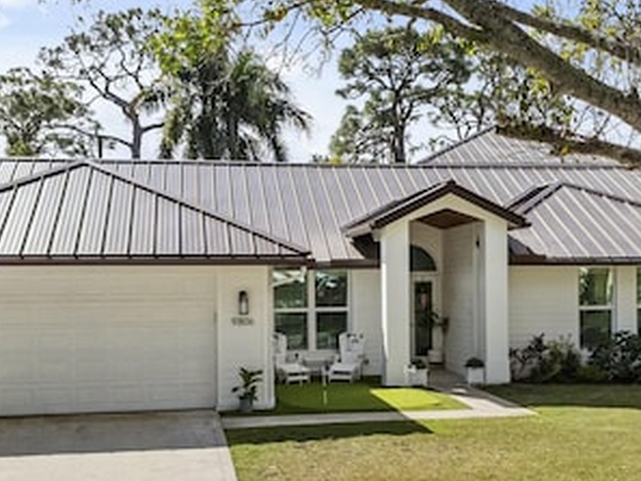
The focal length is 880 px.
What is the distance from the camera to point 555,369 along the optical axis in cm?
1813

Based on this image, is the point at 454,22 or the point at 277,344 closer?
the point at 454,22

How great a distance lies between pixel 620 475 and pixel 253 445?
15.7ft

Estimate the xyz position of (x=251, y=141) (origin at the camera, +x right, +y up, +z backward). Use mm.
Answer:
(-2383, 3456, -31249)

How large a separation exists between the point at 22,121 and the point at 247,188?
2309 cm

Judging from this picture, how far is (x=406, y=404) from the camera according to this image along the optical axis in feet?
49.6

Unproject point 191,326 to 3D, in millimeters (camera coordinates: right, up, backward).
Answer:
(-2196, -1482, -15145)

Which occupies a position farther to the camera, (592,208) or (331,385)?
(592,208)

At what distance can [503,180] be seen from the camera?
23.2m

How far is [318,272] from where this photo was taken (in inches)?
754

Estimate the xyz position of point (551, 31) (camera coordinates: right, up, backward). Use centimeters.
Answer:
(158, 143, -598)

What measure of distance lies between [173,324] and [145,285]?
2.65 feet

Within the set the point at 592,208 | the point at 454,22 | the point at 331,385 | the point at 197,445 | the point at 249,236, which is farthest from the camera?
the point at 592,208

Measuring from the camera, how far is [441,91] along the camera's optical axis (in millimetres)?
38775

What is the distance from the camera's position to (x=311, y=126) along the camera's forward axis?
108 ft

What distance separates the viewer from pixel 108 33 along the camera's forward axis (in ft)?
126

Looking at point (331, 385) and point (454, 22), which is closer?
point (454, 22)

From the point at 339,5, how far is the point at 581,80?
1.77 metres

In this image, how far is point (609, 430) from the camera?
40.8ft

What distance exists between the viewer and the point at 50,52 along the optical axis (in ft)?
132

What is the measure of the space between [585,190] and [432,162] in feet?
16.1

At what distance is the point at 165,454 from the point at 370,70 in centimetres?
3018

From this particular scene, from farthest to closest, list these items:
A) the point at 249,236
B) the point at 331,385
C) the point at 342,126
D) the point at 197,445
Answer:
the point at 342,126, the point at 331,385, the point at 249,236, the point at 197,445
